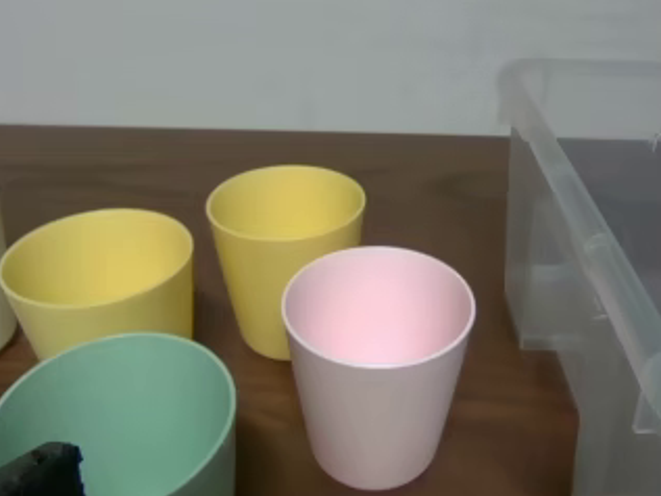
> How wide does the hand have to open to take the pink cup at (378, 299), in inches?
2.6
